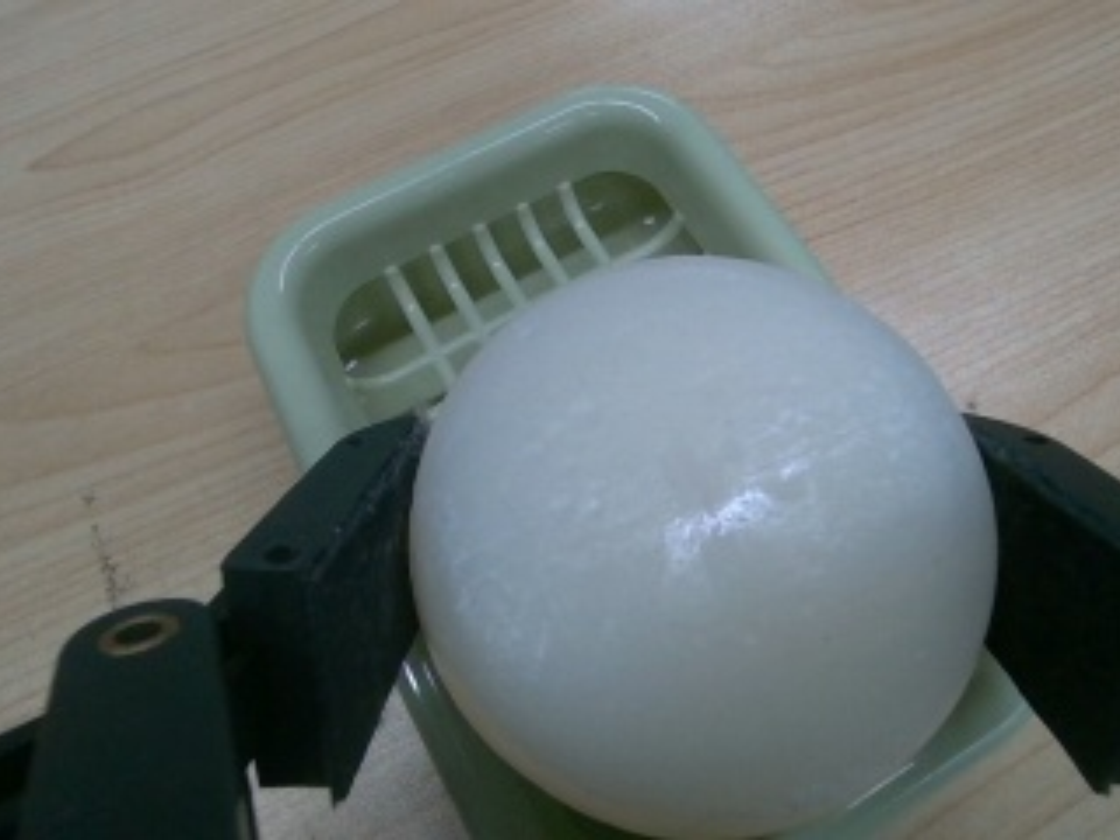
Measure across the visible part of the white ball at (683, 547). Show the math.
Real size ~ 5.9 cm
Edges: (414, 547), (992, 547)
Size in the image = 992 - 414 = 578 px
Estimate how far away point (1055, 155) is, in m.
0.168
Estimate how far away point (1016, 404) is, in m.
0.147
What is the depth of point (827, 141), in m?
0.169
